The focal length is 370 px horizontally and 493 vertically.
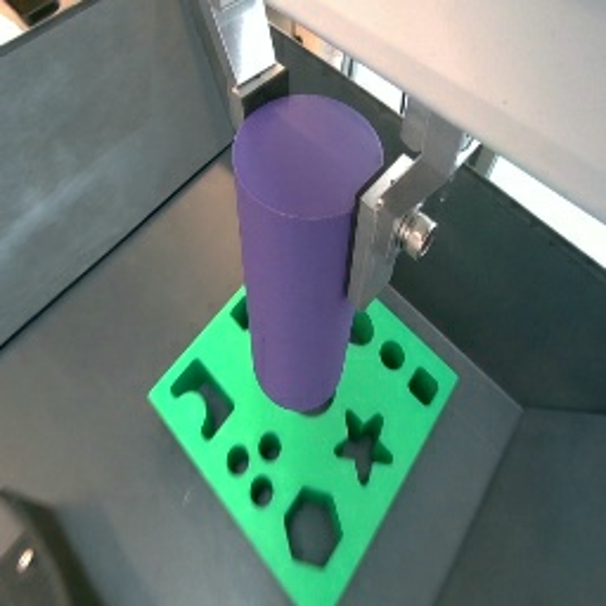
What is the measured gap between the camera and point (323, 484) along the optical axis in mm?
343

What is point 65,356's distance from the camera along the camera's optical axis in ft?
1.452

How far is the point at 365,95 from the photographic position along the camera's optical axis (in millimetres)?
412

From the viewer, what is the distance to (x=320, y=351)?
0.155 m

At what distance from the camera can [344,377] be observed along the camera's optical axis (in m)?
0.385

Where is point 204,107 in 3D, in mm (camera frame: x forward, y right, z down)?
(561, -139, -223)

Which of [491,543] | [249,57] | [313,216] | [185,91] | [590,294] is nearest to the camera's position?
[313,216]

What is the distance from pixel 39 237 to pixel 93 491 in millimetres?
246

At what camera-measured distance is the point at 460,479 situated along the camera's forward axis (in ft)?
1.293

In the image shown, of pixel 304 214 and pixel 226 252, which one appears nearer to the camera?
pixel 304 214

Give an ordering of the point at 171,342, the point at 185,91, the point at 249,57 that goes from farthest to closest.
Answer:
the point at 185,91, the point at 171,342, the point at 249,57

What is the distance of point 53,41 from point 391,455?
545mm

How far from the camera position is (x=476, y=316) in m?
0.421

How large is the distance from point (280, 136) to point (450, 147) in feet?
0.187

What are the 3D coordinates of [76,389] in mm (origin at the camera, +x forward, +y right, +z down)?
(427, -256, 76)

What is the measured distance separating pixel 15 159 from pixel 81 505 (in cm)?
31.8

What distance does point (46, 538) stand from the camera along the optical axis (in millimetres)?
328

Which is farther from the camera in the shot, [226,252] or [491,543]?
[226,252]

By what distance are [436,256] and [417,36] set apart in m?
0.387

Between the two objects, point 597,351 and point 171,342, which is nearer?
point 597,351

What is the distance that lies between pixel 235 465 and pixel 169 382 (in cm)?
9.4

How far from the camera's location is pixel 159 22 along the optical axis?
0.524m

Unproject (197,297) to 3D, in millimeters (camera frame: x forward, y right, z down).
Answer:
(478, -127, -6)
